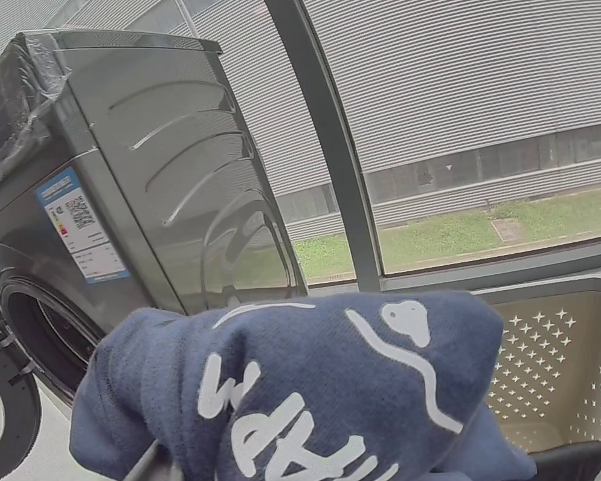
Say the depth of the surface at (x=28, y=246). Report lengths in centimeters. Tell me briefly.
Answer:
27cm or so.
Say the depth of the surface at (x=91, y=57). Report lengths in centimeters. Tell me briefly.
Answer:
23cm or so.
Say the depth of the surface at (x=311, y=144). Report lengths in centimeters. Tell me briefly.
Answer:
91cm or so.
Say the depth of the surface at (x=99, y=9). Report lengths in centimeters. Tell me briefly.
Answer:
78cm or so.
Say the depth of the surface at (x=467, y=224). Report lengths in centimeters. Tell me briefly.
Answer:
99cm or so.
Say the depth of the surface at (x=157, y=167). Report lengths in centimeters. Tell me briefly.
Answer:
30cm or so.
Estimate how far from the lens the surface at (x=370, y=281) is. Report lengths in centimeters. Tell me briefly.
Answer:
I'd say 96cm.
